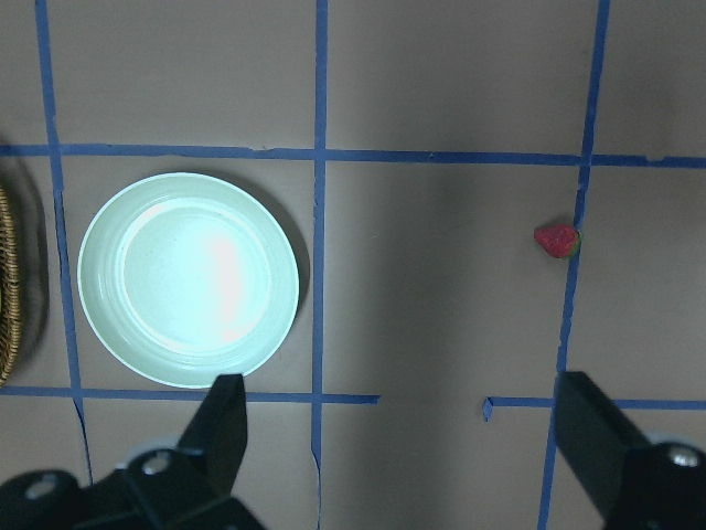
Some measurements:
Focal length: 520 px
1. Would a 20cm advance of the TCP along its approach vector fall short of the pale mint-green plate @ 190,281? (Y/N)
Y
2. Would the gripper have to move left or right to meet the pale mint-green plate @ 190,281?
left
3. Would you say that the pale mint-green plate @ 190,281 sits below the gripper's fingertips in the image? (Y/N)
N
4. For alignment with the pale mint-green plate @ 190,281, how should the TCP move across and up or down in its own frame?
17.9cm to the left, then 4.5cm down
